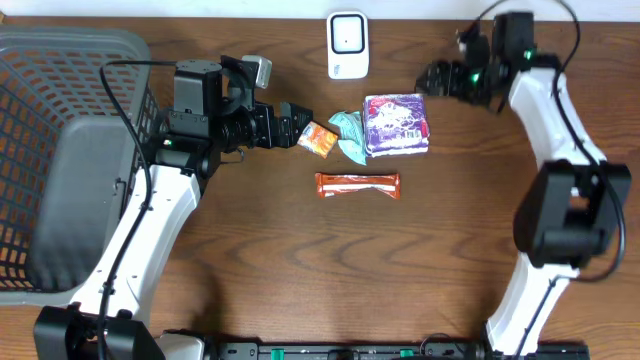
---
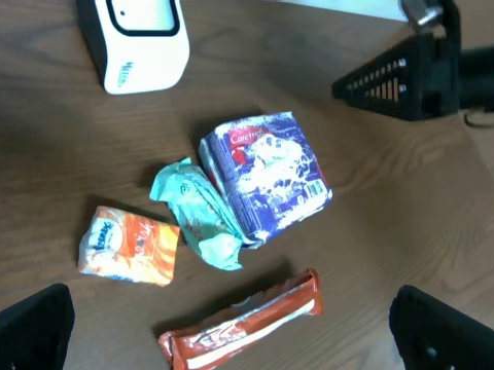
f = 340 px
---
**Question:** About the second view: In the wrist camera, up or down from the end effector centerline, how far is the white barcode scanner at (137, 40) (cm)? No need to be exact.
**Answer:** 6cm up

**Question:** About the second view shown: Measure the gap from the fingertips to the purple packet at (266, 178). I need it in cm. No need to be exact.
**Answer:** 24cm

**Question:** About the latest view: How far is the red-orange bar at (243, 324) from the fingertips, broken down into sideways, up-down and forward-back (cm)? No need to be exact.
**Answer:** 1cm to the right / 17cm down / 14cm forward

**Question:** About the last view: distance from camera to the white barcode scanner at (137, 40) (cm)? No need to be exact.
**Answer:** 31cm

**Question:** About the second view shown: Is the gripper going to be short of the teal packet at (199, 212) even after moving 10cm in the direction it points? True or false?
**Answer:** True

